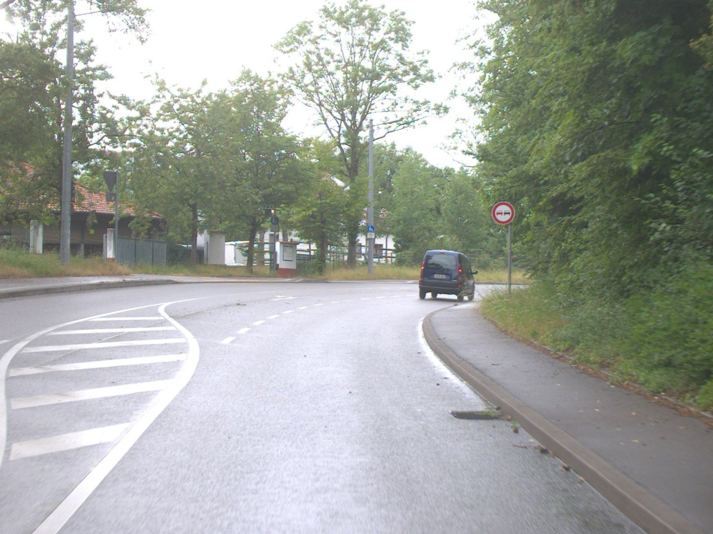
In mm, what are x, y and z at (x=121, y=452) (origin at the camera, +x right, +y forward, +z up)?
(-1683, 10982, -1326)

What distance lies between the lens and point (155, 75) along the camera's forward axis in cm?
6429

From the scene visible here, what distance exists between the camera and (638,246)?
20518 millimetres

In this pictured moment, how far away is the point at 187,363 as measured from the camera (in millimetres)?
18722

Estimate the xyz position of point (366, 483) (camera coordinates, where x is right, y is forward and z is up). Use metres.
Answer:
(0.07, 9.79, -1.38)

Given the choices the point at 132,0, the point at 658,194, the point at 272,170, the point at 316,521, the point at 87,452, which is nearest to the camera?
the point at 316,521

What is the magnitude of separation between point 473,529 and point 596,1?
11037 millimetres

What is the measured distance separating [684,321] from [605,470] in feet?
16.5

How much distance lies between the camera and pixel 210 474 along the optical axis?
10009mm

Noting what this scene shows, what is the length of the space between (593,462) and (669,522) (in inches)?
89.5

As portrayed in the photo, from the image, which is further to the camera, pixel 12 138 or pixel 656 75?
pixel 12 138

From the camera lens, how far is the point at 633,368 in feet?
53.4

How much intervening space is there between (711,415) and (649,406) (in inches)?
55.7

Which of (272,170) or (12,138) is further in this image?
(272,170)

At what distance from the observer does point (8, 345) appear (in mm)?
20292

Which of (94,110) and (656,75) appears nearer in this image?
(656,75)

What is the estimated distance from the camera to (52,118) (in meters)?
44.0

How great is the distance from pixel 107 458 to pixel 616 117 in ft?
35.6

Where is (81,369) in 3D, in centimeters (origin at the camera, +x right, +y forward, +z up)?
(-311, 1735, -115)

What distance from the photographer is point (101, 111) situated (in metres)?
51.1

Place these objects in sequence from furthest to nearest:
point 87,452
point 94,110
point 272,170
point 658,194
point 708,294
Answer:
1. point 272,170
2. point 94,110
3. point 658,194
4. point 708,294
5. point 87,452

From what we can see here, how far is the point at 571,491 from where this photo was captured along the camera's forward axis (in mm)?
9783

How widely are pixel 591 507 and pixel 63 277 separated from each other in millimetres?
34771
